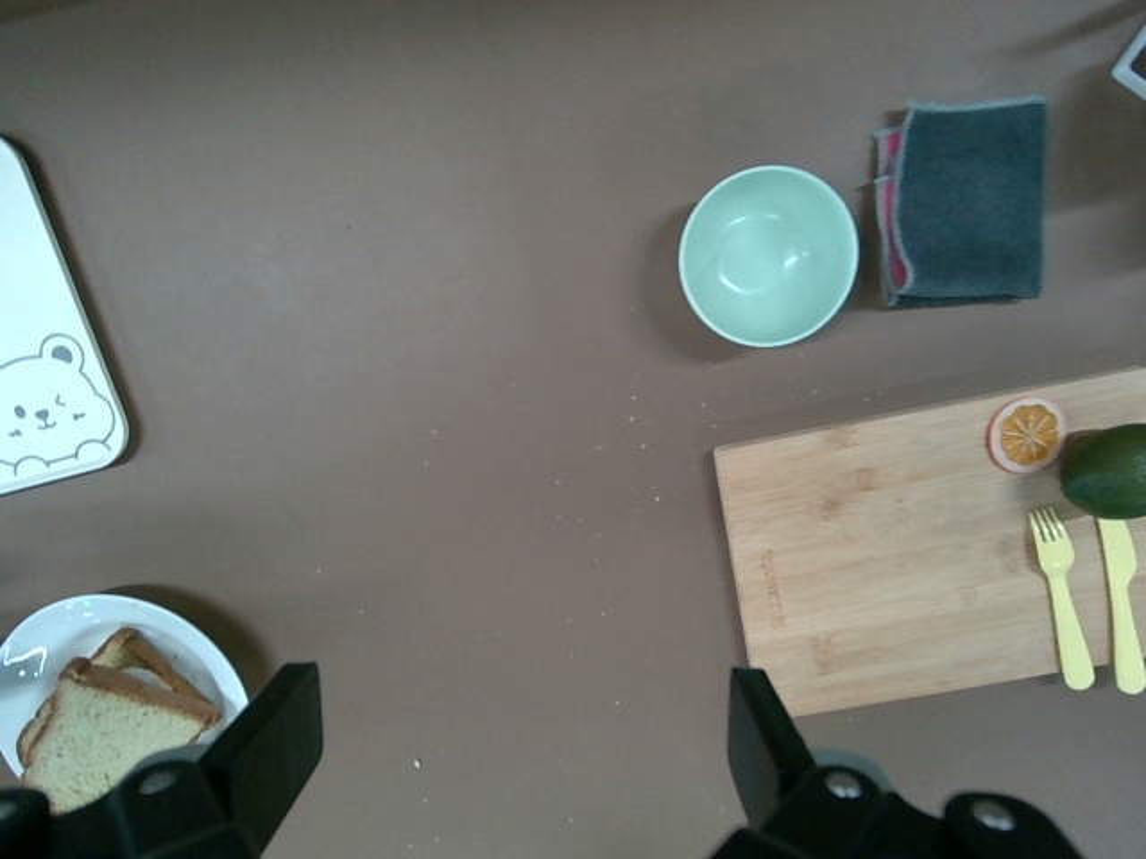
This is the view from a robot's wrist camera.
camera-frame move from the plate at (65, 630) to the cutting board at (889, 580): 27 inches right, 2 inches up and 1 inch back
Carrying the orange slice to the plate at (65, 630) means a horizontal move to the left in the frame.
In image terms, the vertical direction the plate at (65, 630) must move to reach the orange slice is up.
